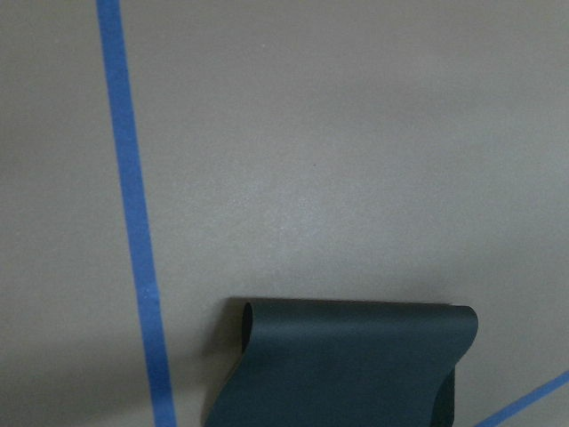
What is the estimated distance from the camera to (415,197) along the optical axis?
11.26 inches

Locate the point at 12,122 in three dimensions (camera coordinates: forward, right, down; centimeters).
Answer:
(17.2, -11.4, -3.8)

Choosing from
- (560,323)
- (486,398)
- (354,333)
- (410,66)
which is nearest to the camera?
(354,333)

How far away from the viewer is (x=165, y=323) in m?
0.204

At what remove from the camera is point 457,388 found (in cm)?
30.9

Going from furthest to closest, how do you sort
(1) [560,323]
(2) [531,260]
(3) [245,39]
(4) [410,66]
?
(1) [560,323] → (2) [531,260] → (4) [410,66] → (3) [245,39]

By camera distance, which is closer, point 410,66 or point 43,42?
point 43,42

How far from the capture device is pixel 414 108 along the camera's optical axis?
28.3cm

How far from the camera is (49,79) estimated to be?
0.178 m

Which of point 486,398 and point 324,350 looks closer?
point 324,350

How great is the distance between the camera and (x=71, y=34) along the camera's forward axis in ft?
0.597

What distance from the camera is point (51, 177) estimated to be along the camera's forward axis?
0.588 feet

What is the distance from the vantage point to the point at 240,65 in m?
0.221

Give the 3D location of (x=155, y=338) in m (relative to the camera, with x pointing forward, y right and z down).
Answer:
(0.201, -0.063, 0.062)

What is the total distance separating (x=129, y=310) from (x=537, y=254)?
335 millimetres

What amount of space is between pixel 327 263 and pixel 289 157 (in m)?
0.069

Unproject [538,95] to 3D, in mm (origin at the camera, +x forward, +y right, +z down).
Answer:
(350, 217, -100)

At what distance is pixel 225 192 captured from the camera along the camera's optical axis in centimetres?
21.9

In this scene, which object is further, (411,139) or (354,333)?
(411,139)

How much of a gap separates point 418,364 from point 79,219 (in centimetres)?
22.7

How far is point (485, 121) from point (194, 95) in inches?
9.08

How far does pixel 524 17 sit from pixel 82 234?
0.372 meters

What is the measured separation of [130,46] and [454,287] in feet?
0.876
